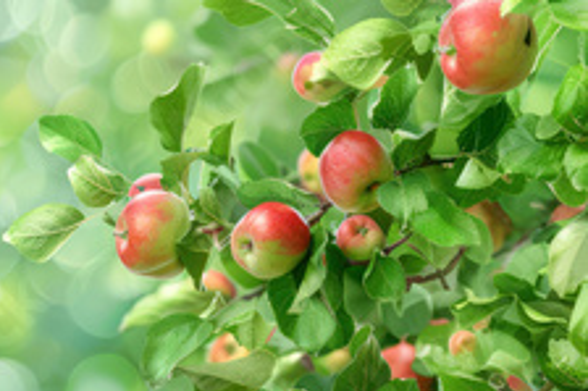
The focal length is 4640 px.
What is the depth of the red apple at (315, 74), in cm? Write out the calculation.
Endpoints: (299, 58), (329, 102)
Actual size ≈ 4.4 cm
Size in the image = √((329 − 299)² + (102 − 58)²) = 53 px
Depth = focal length × actual size / size in the image = 4640 × 4.4 / 53 = 385.2 cm
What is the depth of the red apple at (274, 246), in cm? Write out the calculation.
Endpoints: (298, 212), (242, 268)
Actual size ≈ 6.5 cm
Size in the image = √((298 − 242)² + (268 − 212)²) = 79 px
Depth = focal length × actual size / size in the image = 4640 × 6.5 / 79 = 381.8 cm
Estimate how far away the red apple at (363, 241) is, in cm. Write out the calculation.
Endpoints: (334, 238), (385, 238)
Actual size ≈ 4.2 cm
Size in the image = 385 − 334 = 51 px
Depth = focal length × actual size / size in the image = 4640 × 4.2 / 51 = 382.1 cm
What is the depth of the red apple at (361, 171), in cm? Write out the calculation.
Endpoints: (356, 130), (356, 213)
Actual size ≈ 6.8 cm
Size in the image = 213 − 130 = 83 px
Depth = focal length × actual size / size in the image = 4640 × 6.8 / 83 = 380.1 cm
